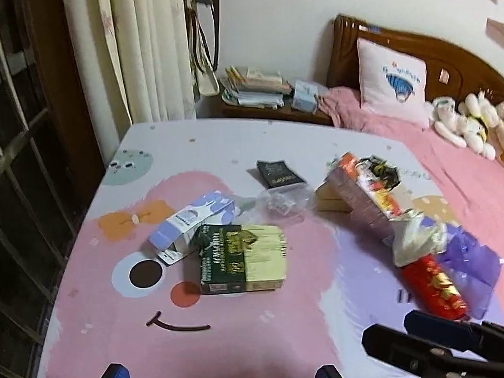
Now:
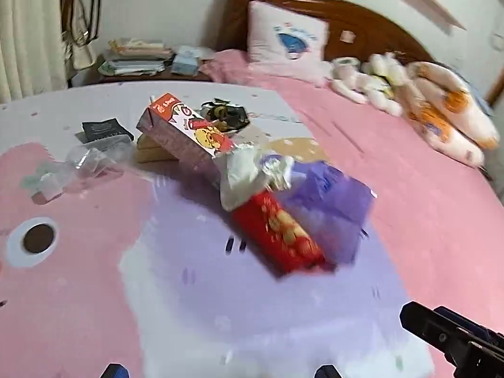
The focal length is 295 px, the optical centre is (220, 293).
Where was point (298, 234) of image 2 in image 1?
[452, 293]
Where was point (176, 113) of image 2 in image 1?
[359, 174]
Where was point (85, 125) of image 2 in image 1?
[260, 164]
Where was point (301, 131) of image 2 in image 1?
[432, 188]
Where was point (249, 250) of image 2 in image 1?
[414, 301]
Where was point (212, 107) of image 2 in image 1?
[371, 165]
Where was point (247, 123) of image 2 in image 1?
[398, 182]
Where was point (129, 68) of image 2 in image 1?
[251, 100]
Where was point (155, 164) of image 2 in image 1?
[332, 214]
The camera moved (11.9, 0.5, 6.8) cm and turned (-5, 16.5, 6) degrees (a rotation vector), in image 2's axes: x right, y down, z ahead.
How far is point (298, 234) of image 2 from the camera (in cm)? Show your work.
Same point in image 1: (452, 293)
Lens distortion: too large to triangulate
Depth by eye ≈ 29.6 cm
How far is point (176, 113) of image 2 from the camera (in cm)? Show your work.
Same point in image 1: (359, 174)
Lens distortion: too large to triangulate
Depth by eye ≈ 29.8 cm
